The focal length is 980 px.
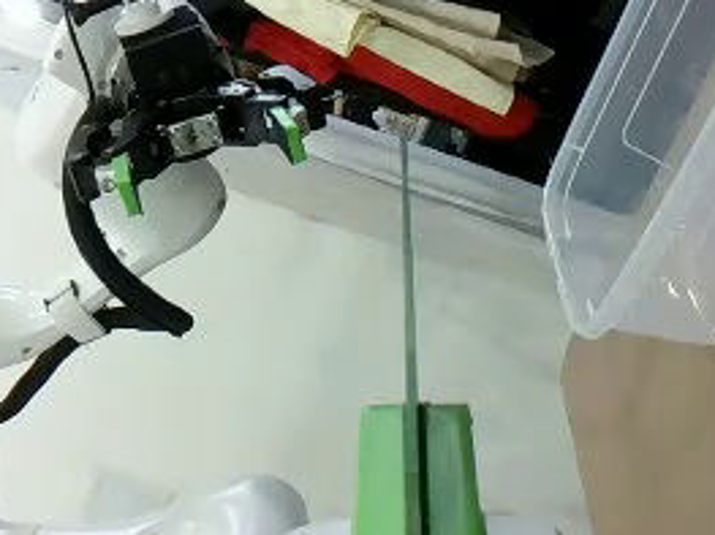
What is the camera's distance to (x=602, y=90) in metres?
0.681

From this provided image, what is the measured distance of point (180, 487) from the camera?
7.356ft

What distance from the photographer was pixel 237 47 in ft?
6.452

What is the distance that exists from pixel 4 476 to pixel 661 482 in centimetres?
199.7

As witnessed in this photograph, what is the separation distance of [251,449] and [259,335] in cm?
31.4

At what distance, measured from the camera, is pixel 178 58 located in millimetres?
584

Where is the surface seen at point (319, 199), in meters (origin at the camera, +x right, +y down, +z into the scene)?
(-0.076, -0.135, 1.950)

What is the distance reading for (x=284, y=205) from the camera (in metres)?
1.885

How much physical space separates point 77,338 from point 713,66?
554mm

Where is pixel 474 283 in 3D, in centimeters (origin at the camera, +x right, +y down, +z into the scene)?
(23.3, 3.4, 195.6)

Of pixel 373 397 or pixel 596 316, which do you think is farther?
pixel 373 397

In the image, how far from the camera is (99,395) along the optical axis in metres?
2.121

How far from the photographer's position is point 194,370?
6.762 ft

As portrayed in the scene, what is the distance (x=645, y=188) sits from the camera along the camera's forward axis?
70.7 cm

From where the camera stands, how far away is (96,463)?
7.288ft

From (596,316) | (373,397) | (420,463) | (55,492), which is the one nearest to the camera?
(420,463)

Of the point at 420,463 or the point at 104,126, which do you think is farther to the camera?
the point at 104,126

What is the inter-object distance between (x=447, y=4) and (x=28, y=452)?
140.7 cm

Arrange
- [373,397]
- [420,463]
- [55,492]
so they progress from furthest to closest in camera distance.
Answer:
1. [55,492]
2. [373,397]
3. [420,463]

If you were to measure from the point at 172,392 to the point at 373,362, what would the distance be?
0.447 metres

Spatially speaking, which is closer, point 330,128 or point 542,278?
point 542,278

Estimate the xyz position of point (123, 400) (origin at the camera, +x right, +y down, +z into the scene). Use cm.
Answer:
(-51.7, 29.8, 212.2)

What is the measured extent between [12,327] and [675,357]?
52.6cm
